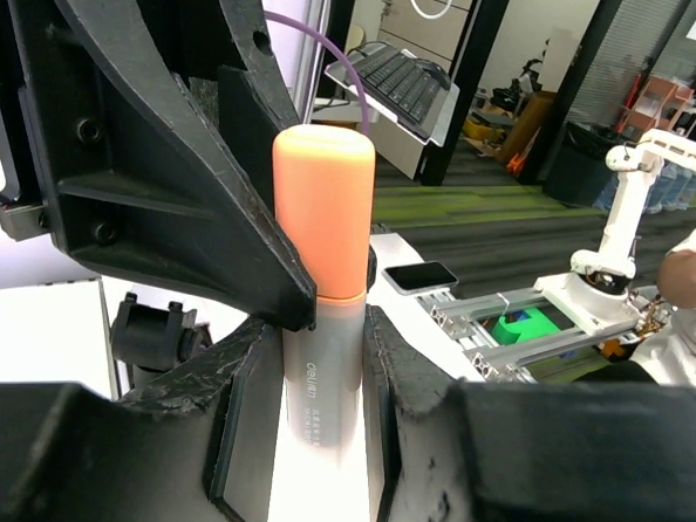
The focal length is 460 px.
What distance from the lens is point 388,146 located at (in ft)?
12.57

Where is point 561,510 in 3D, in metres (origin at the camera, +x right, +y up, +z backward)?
(0.014, -0.016, -0.029)

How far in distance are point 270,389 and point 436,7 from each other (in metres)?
3.73

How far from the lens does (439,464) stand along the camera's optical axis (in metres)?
0.03

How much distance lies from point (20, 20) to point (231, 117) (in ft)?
0.18

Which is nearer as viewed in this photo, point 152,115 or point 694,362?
point 152,115

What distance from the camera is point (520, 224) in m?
3.44

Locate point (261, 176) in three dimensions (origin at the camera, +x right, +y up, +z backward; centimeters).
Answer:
(-2.7, 2.7, -14.5)

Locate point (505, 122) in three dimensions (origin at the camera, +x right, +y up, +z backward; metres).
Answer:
(1.535, 1.353, -4.487)

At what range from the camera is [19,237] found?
0.13m

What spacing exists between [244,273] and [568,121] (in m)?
4.47

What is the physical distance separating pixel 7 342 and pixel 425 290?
0.66 meters

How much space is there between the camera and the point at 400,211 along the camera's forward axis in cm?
313.8

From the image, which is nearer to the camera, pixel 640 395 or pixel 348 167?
pixel 640 395

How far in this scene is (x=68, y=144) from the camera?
124mm

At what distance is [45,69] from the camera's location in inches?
4.46

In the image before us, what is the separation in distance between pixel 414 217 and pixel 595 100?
220.2 centimetres

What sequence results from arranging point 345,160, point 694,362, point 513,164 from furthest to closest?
point 513,164 > point 694,362 > point 345,160

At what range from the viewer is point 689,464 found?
0.03 metres

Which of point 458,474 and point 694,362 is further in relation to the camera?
point 694,362

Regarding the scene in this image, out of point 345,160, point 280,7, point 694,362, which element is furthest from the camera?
point 694,362

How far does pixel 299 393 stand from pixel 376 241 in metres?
0.92

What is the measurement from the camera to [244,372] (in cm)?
8.7
